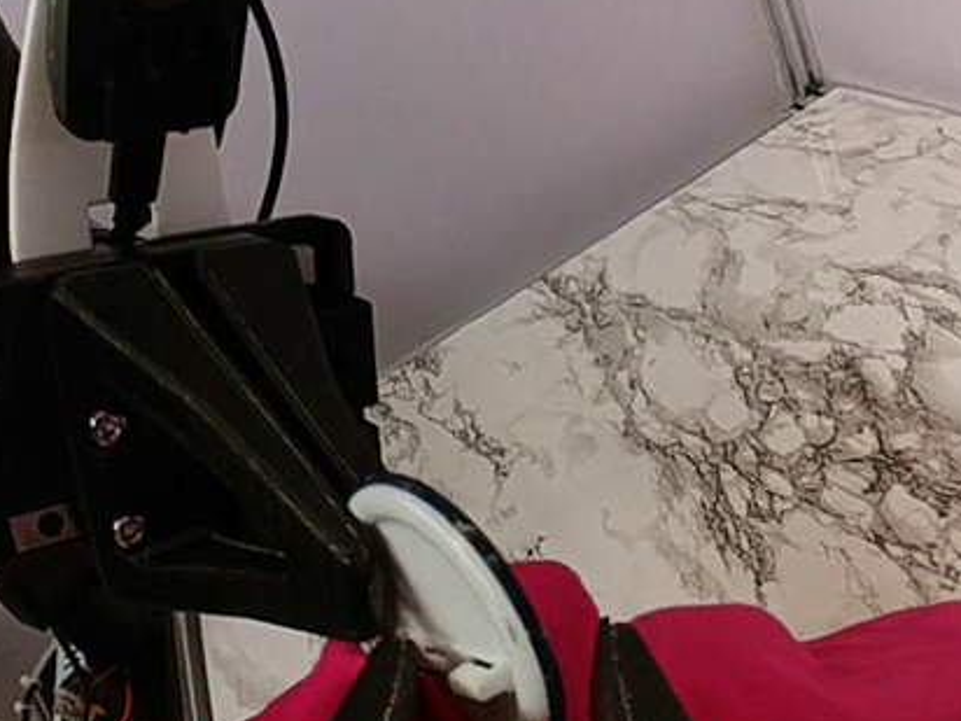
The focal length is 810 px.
The lateral shift required before the jaws line up with the red cloth near [959, 712] is 15.5cm right.
Counting only the direction the gripper points, the red cloth near [959, 712] is ahead of the jaw tips by 5.7cm.
Looking through the wrist camera, the vertical separation between the gripper's forward line and the red cloth near [959, 712] is 13.6cm down.
